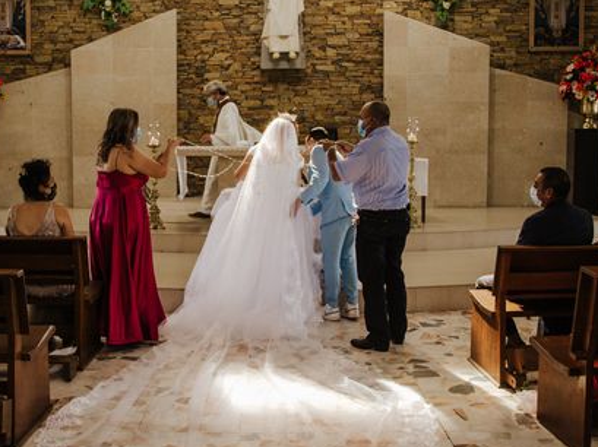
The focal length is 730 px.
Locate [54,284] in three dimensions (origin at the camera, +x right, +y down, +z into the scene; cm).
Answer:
(-144, 36, 427)

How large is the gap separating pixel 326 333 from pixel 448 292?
1270 mm

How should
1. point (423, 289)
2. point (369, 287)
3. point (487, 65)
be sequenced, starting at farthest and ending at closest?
1. point (487, 65)
2. point (423, 289)
3. point (369, 287)

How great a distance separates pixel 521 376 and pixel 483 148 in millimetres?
6368

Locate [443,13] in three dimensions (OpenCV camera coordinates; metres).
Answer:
(2.02, -2.94, 10.26)

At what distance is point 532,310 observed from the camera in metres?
4.06

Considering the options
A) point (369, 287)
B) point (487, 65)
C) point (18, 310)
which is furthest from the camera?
point (487, 65)

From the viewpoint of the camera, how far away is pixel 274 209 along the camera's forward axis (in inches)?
199

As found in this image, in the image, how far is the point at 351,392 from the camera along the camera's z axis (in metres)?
3.79

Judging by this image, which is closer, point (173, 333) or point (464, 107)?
point (173, 333)

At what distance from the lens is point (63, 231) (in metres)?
4.36

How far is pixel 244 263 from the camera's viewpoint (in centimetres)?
497

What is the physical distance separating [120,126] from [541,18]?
7.90 m

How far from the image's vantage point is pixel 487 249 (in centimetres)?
769

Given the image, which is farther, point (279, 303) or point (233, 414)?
point (279, 303)

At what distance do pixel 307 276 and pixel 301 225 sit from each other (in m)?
0.37

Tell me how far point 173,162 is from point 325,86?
254 centimetres

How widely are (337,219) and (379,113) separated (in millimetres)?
1016

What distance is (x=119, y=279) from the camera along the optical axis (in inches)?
181

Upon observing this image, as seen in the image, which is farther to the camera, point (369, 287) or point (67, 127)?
point (67, 127)

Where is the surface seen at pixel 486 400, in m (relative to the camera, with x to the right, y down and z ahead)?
(0.95, 0.90, 3.81)

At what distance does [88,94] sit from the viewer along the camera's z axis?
973 centimetres

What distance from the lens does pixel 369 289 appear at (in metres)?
4.62
